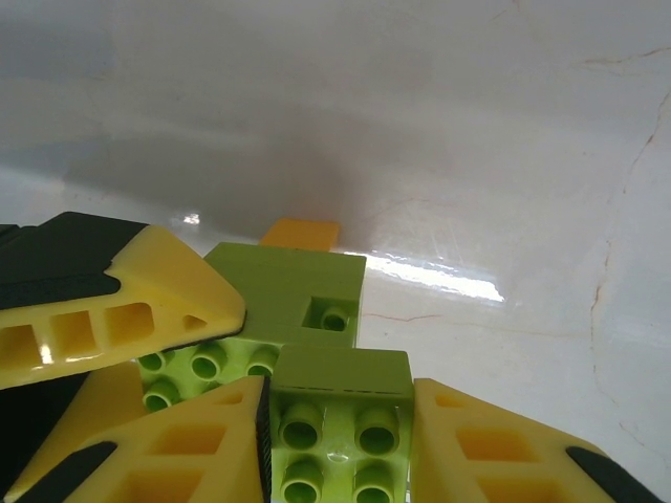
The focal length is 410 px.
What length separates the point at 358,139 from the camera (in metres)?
0.191

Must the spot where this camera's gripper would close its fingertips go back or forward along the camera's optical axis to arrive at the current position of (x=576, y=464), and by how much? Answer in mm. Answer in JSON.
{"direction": "back", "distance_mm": 35}

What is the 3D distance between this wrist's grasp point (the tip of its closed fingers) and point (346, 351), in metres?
0.011

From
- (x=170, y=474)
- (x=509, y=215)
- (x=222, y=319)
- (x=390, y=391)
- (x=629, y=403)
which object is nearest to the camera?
(x=170, y=474)

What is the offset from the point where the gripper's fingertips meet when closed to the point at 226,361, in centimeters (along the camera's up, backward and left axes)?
(0.3, -2.3, 3.2)

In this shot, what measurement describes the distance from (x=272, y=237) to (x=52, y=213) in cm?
13.7

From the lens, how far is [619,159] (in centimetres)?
17.9

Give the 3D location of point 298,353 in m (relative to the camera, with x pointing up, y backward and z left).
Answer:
(-0.023, -0.094, 0.008)

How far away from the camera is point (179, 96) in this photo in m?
0.195

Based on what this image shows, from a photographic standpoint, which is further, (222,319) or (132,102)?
(132,102)

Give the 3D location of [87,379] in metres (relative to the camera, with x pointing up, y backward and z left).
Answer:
(-0.044, -0.138, 0.083)

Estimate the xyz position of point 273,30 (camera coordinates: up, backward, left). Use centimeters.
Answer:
(9.6, -17.8, 2.6)

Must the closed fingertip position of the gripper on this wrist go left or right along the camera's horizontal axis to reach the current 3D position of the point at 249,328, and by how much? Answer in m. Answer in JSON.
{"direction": "left", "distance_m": 0.025}

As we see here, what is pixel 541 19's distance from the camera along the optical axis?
0.535 ft

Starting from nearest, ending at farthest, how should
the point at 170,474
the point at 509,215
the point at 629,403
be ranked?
1. the point at 170,474
2. the point at 509,215
3. the point at 629,403

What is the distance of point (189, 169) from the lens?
208mm

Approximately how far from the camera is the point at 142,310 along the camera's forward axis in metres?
0.107

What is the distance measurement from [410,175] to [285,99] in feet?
0.222

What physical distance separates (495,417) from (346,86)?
0.153 m

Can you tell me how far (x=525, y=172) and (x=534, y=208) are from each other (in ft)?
0.058

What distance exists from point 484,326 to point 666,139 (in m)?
0.116

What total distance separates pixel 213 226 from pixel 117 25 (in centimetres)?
10.2

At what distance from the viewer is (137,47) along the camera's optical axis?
0.620ft

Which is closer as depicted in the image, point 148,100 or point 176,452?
point 176,452

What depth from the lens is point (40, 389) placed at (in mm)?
133

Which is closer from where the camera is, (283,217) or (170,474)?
(170,474)

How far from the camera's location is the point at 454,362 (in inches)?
9.06
